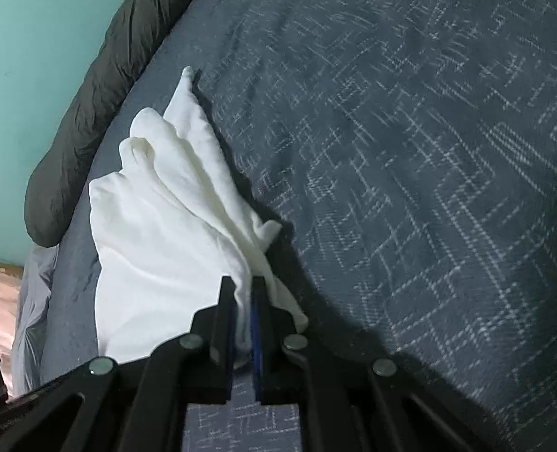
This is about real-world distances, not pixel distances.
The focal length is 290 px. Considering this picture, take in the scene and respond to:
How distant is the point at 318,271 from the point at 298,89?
10.7 cm

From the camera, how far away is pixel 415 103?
10.0cm

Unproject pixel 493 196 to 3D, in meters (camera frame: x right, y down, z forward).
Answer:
(0.066, -0.008, 0.070)

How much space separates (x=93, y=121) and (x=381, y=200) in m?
0.931

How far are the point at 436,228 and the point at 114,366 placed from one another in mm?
102

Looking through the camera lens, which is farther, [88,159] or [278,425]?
[88,159]

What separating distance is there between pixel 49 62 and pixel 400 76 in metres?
1.247

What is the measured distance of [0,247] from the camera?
1250mm

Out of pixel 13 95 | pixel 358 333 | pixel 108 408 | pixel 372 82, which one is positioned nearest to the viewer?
pixel 108 408

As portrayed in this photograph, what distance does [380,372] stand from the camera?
66mm

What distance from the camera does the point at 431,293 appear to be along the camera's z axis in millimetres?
79

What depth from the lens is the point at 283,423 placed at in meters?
0.099

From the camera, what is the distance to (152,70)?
60.5cm

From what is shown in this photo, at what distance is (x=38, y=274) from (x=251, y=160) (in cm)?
139.7

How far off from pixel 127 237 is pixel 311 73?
0.177 m

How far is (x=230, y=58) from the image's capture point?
0.252 meters

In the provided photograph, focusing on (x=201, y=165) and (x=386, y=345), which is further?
(x=201, y=165)

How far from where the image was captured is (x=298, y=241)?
13.1 cm

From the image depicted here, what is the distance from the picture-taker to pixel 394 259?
0.305 ft

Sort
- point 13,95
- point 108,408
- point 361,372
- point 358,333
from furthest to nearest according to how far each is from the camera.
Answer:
point 13,95 > point 358,333 > point 361,372 > point 108,408

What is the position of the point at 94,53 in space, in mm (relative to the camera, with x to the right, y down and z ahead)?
(-670, -648, 779)

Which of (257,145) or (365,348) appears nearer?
(365,348)

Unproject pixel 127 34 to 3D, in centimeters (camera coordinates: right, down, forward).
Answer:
(-41.6, -54.8, 61.2)
